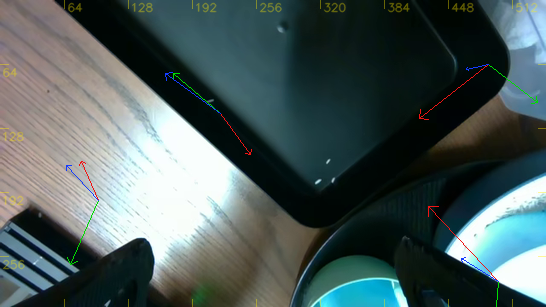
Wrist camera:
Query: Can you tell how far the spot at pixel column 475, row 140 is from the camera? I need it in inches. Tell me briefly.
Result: Maybe 9.6 inches.
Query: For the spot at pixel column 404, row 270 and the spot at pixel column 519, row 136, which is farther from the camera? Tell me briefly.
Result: The spot at pixel column 519, row 136 lies farther out.
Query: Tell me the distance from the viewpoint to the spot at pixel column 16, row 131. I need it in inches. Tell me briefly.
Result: Estimated at 9.5 inches.
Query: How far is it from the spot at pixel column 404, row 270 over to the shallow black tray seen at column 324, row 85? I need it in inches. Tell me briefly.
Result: Looks like 6.6 inches.
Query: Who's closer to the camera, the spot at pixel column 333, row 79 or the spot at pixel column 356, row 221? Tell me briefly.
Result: the spot at pixel column 333, row 79
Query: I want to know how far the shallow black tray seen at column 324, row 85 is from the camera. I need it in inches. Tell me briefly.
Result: It's roughly 9.0 inches from the lens.
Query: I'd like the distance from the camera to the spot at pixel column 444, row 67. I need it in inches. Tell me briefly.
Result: It's 8.8 inches away.
